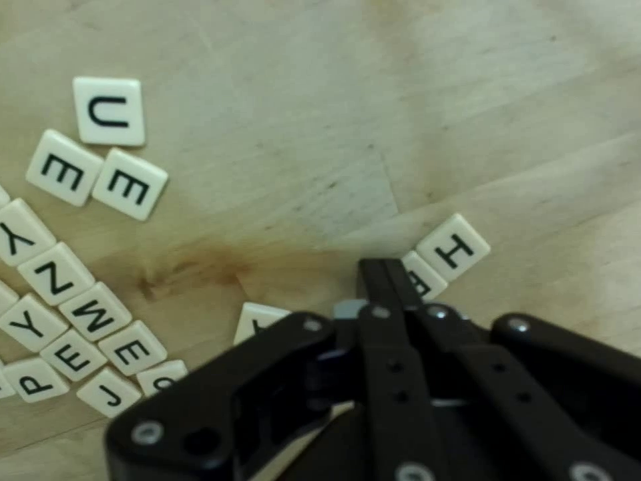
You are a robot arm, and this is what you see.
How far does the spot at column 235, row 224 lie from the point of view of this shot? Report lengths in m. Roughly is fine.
0.16 m
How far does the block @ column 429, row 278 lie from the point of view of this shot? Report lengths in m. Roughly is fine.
0.18 m
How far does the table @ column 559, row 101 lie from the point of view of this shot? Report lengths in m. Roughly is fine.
0.15 m
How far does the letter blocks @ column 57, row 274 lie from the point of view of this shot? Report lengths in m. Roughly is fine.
0.16 m
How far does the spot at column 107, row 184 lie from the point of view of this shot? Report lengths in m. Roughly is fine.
0.15 m
